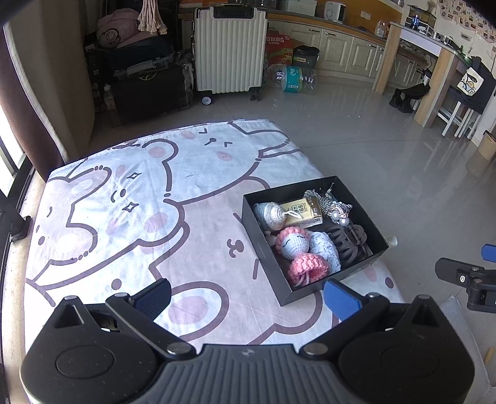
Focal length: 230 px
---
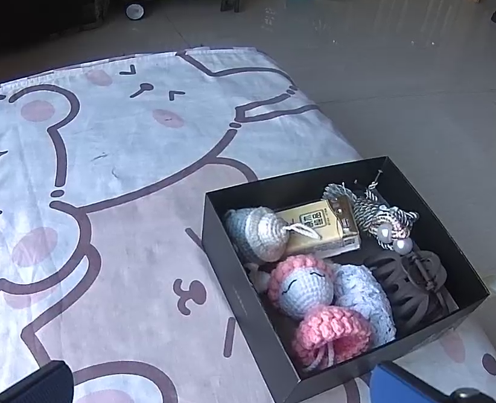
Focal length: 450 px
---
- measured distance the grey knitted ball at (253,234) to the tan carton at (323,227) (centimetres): 7.3
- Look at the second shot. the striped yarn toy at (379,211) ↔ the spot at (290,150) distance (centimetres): 15.5
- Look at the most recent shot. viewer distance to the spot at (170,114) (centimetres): 56.3
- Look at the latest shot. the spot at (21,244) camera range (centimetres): 40.0
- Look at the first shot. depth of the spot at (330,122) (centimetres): 107.3
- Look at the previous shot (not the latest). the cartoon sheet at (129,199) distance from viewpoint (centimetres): 45.0
